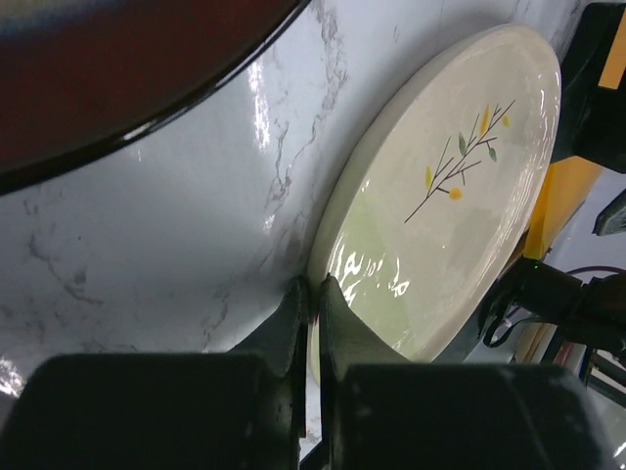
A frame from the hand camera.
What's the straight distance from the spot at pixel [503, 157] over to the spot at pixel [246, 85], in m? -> 0.182 m
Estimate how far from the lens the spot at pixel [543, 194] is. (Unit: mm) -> 375 mm
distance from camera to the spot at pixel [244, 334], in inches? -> 5.6 in
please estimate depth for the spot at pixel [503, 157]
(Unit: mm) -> 227 mm
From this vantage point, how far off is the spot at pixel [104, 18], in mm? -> 61 mm
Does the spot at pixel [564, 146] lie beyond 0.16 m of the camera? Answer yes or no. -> Yes
